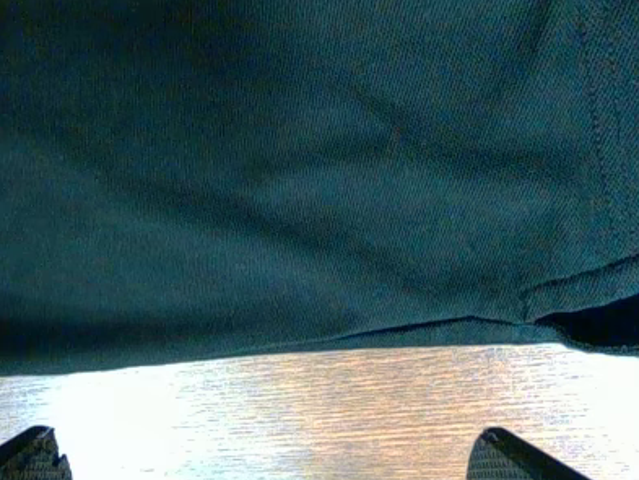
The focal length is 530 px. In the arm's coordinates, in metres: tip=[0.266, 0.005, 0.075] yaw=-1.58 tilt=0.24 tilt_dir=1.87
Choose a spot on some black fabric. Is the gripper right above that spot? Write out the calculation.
Black fabric: pixel (113, 168)
Going straight down, the gripper lands at: (327, 248)
Error right in the picture ≈ -0.071 m
Error up in the picture ≈ 0.019 m
Picture right, in the arm's axes = (cos(yaw), sin(yaw)) = (cos(-1.58), sin(-1.58)) = (-0.009, -1.000)
Picture up, in the arm's axes = (-sin(yaw), cos(yaw)) = (1.000, -0.009)
Move = error right × picture right + error up × picture up = -0.071 × (-0.009, -1.000) + 0.019 × (1.000, -0.009) = (0.020, 0.071) m
Goal = tip + move = (0.266, 0.005) + (0.020, 0.071) = (0.286, 0.076) m
Distance to move = √(0.020² + 0.071²) = 0.074 m
Lined up (within 0.02 m)? 0.074 ≥ 0.02, so no
